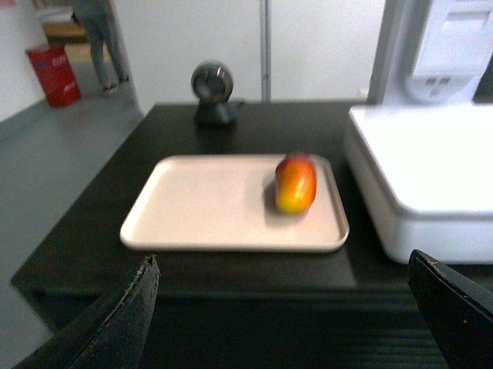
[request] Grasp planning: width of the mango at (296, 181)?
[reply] 5.7 cm
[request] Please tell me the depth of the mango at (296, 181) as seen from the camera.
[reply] 42.6 cm
